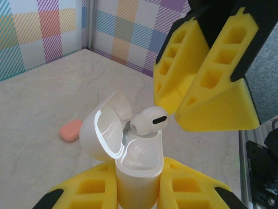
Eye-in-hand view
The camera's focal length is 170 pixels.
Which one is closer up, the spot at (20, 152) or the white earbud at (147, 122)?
white earbud at (147, 122)

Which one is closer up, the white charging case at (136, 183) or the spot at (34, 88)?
white charging case at (136, 183)

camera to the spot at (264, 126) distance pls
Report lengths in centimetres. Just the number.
61.0

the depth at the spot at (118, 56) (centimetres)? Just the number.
82.6

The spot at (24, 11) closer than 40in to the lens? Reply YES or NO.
YES

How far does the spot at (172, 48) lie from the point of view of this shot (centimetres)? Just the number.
11.8

